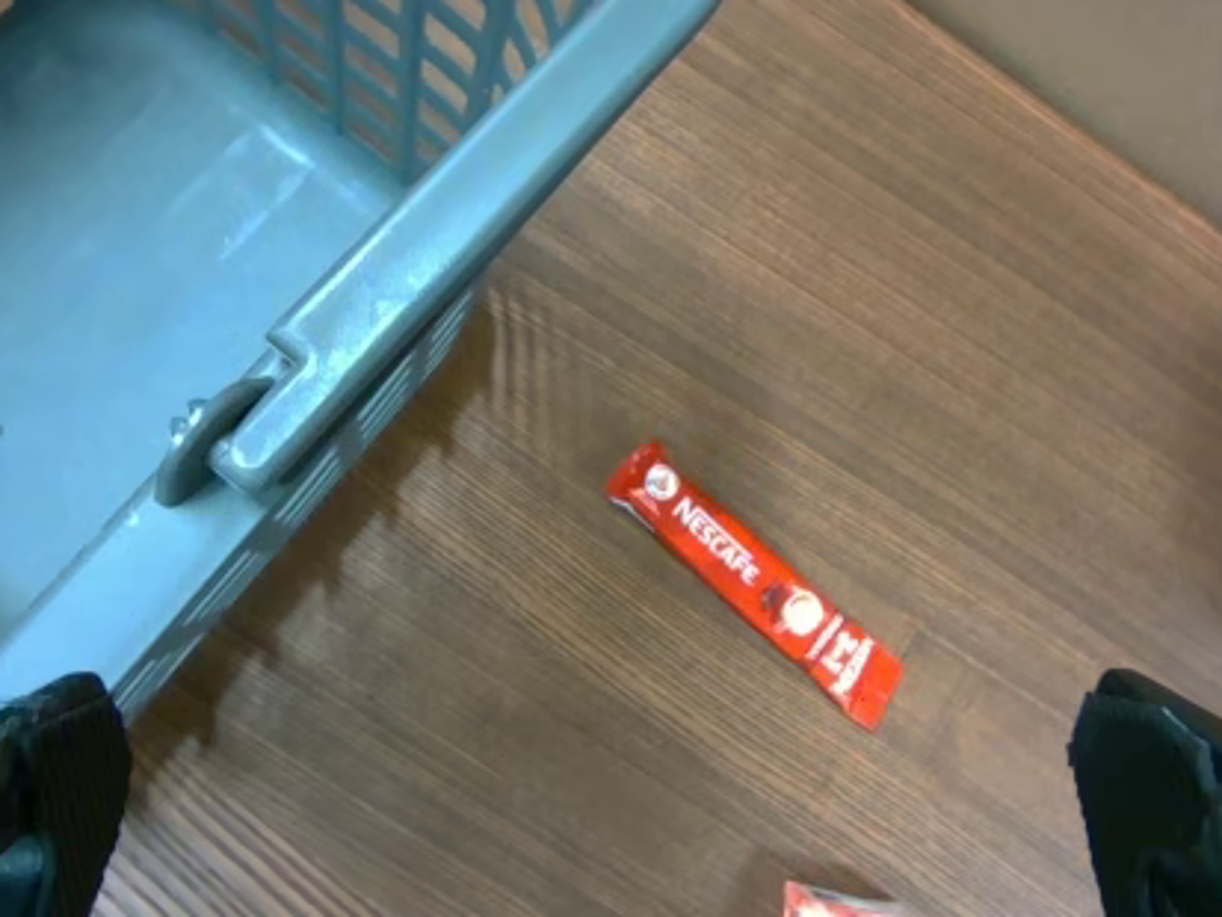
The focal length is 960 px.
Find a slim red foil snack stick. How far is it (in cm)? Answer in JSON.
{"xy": [850, 664], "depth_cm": 41.7}
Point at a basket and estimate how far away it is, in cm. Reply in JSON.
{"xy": [125, 116], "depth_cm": 40.4}
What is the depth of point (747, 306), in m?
0.461
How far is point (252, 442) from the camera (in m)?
0.129
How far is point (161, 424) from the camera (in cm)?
37.8
